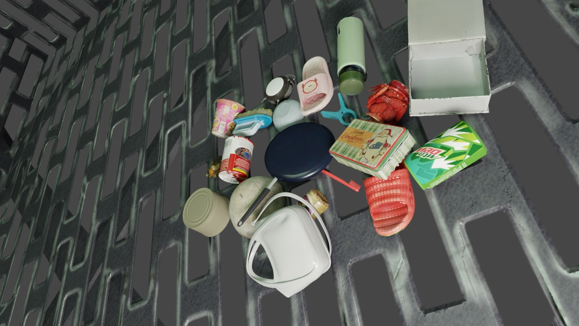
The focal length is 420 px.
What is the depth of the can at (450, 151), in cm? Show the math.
Edge pixels: (412, 176), (477, 135)
Real size across the view ≈ 15.8 cm
Size in pixels = √((477 - 412)² + (176 - 135)²) = 77 px
Distance = focal length × real size / size in pixels = 420 × 15.8 / 77 = 86.2 cm
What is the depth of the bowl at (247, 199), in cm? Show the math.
Edge pixels: (233, 227), (280, 183)
Real size across the view ≈ 17.3 cm
Size in pixels = √((280 - 233)² + (227 - 183)²) = 64 px
Distance = focal length × real size / size in pixels = 420 × 17.3 / 64 = 113.5 cm
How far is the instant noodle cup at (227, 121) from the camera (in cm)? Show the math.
Edge pixels: (232, 100), (221, 138)
Real size across the view ≈ 12.6 cm
Size in pixels = √((232 - 221)² + (138 - 100)²) = 40 px
Distance = focal length × real size / size in pixels = 420 × 12.6 / 40 = 132.3 cm
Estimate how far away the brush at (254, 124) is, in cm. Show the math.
Edge pixels: (232, 132), (272, 119)
Real size across the view ≈ 13.0 cm
Size in pixels = √((272 - 232)² + (132 - 119)²) = 42 px
Distance = focal length × real size / size in pixels = 420 × 13.0 / 42 = 130.0 cm
